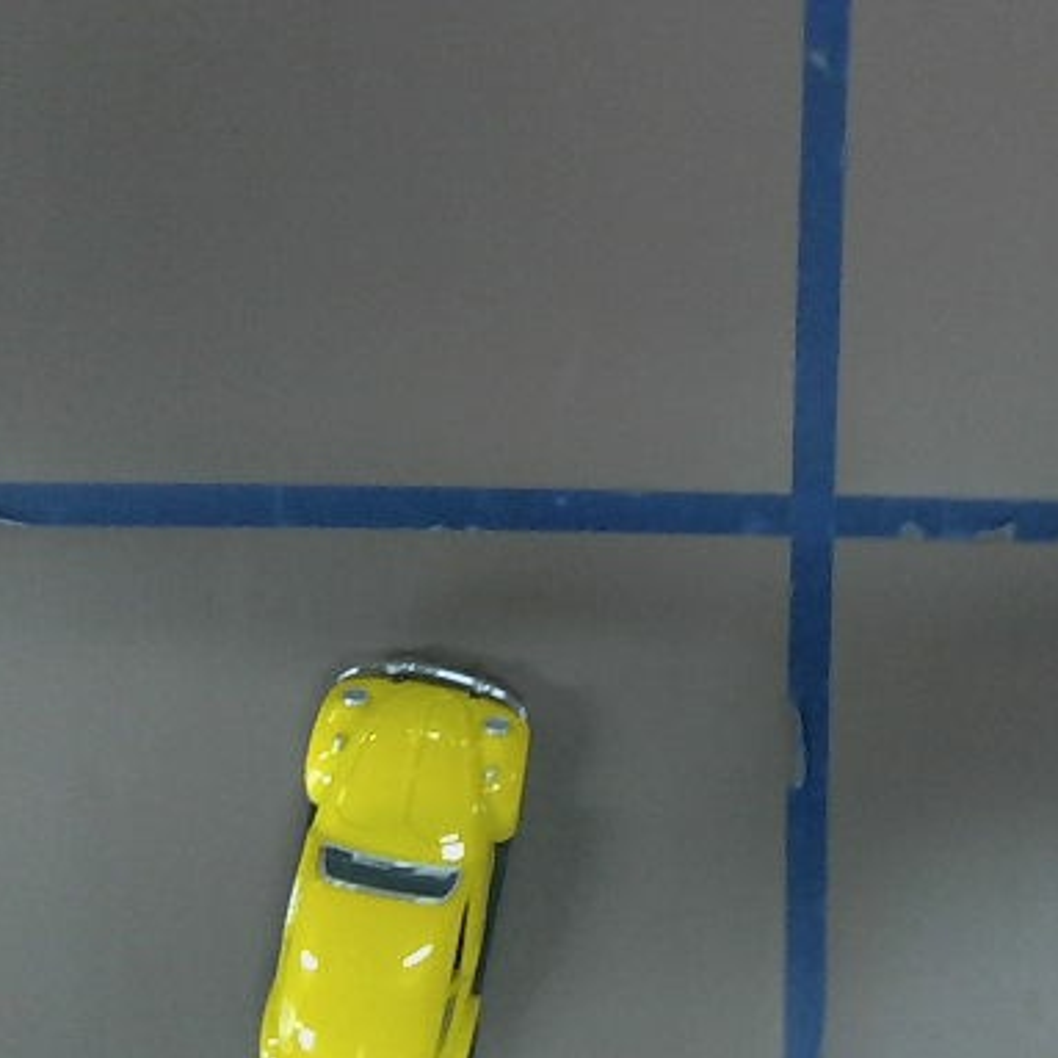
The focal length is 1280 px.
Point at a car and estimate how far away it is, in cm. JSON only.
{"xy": [415, 766], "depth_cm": 26.6}
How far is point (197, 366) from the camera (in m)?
0.269
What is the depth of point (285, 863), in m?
0.283
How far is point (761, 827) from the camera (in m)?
0.283
